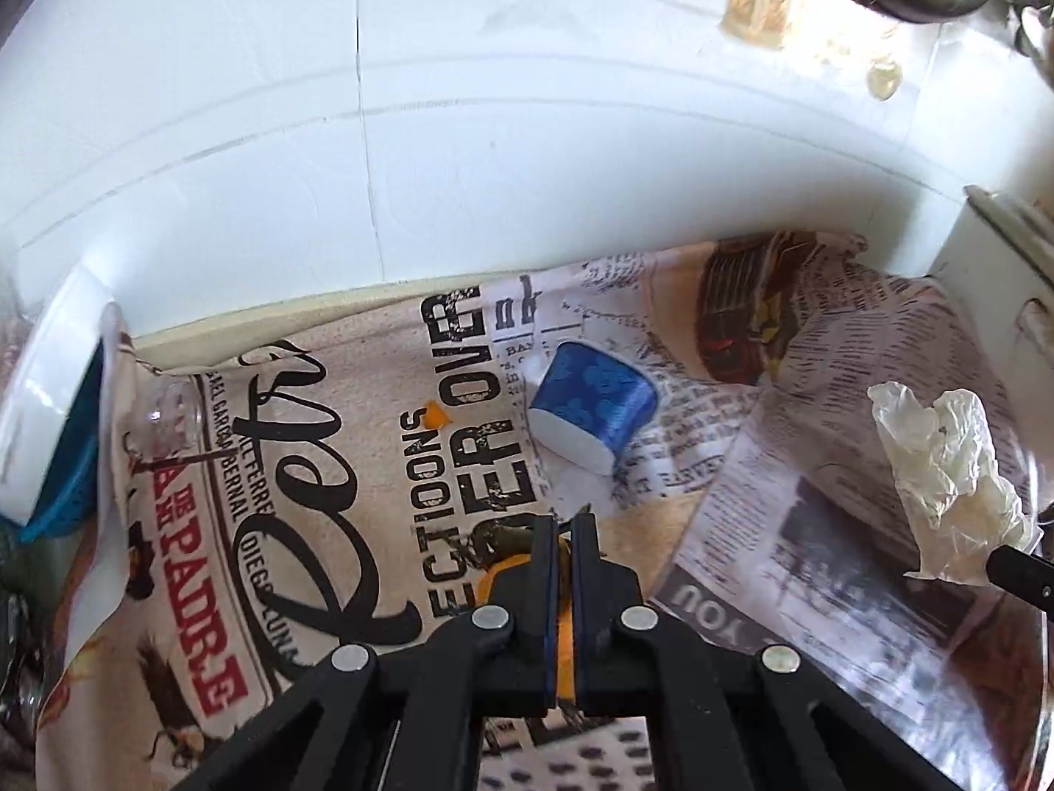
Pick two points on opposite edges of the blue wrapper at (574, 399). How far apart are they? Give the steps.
True span ≈ 5.3 cm
Edges: (542, 380), (634, 434)
Apparent span = √((634 - 542)² + (434 - 380)²) = 107 px
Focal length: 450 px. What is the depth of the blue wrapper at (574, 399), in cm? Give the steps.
Depth = focal length × true span / apparent span = 450 × 5.3 / 107 = 22.3 cm
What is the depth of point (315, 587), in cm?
18.5
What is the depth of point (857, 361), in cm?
25.9
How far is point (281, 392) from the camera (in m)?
0.251
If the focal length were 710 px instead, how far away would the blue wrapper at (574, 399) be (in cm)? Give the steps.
Depth = focal length × true span / apparent span = 710 × 5.3 / 107 = 35.2 cm
